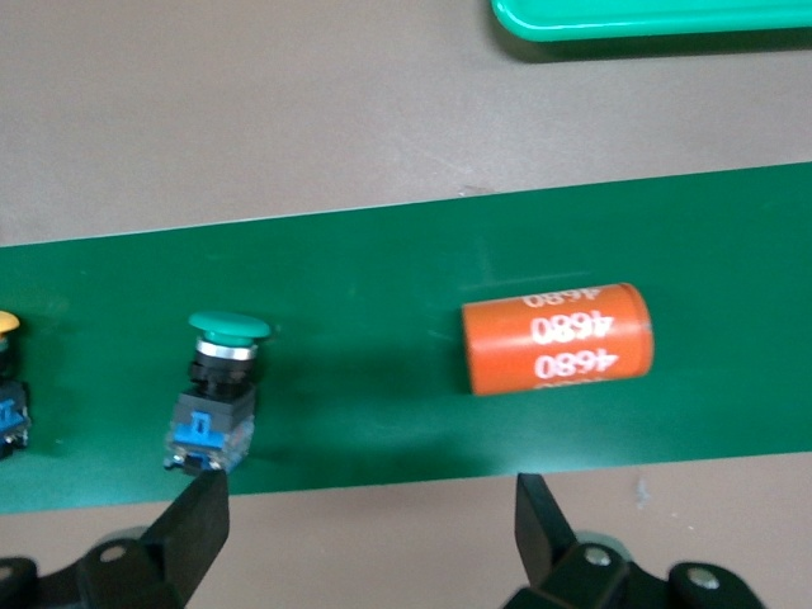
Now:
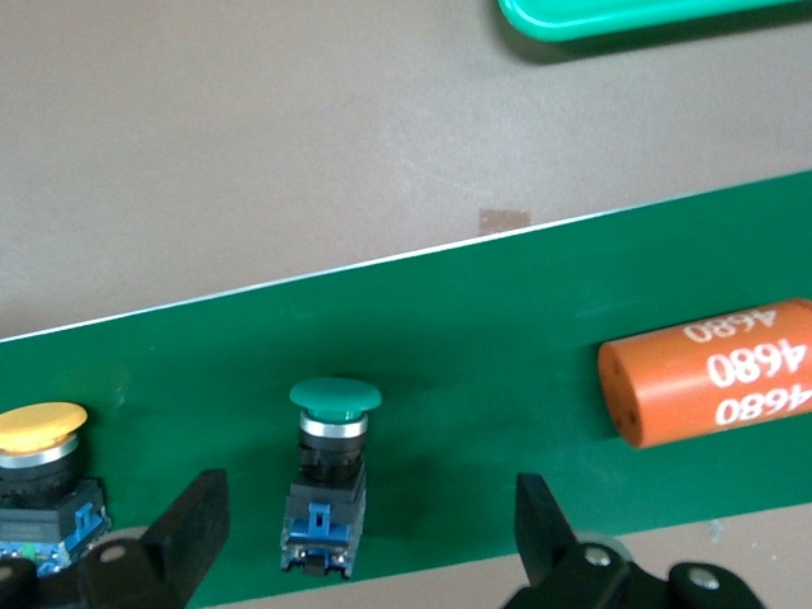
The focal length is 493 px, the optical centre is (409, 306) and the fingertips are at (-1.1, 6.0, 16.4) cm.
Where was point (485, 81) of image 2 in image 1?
[475, 72]
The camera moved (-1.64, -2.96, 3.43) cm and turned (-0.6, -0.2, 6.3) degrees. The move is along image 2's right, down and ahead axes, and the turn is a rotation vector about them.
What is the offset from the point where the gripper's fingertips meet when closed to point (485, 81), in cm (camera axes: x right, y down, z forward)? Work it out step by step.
In image 1: (475, 72)
Lens distortion: small
With the camera's turn undone = (475, 72) rotated by (0.6, 0.2, -6.3) degrees = (451, 60)
Shift in x = 451 − 485 = -34 px
Pixels from centre = 451 − 409 = 42 px
Depth = (focal length × move right − pixels from centre × move ahead) ÷ shift = (493 × (-1.64) − 42 × 3.43) ÷ (-34) = (-808.52 − 144.06) ÷ (-34) = -952.58 ÷ (-34) = 28.0 cm
Right of the camera = (x − centre x) × depth ÷ focal length = (485 − 409) × 28.0 ÷ 493 = 4.3 cm
Down from the camera = (y − centre y) × depth ÷ focal length = (81 − 306) × 28.0 ÷ 493 = -12.8 cm
Offset = (right, down, depth) − fingertips = (4.3, -12.8, 28.0) − (-1.1, 6.0, 16.4) = (5.4, -18.8, 11.6) cm
Is that point where the fingertips would close? no
